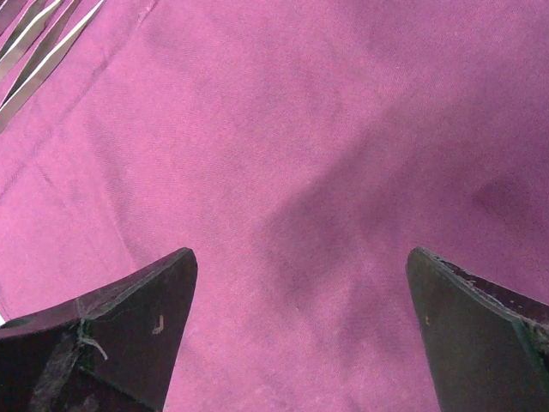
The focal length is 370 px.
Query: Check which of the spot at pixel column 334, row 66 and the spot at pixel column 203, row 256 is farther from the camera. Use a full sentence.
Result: As for the spot at pixel column 334, row 66 and the spot at pixel column 203, row 256, the farther away is the spot at pixel column 203, row 256.
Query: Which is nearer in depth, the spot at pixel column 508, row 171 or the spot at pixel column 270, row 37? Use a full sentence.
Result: When the spot at pixel column 508, row 171 and the spot at pixel column 270, row 37 are compared by distance to the camera, the closer is the spot at pixel column 508, row 171.
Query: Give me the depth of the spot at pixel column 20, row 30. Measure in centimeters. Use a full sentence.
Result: The spot at pixel column 20, row 30 has a depth from the camera of 26.6 centimetres.
